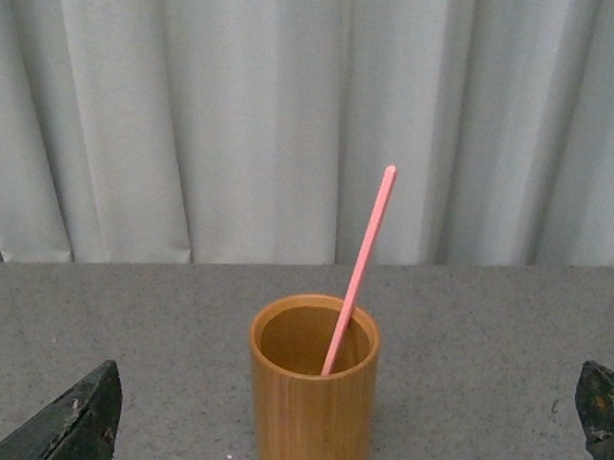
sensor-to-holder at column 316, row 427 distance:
0.33 m
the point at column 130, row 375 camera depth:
0.49 m
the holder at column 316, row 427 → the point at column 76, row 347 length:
0.30 m
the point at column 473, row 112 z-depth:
0.63 m
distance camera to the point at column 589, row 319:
0.57 m
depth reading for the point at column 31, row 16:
0.54 m
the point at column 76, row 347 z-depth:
0.52 m
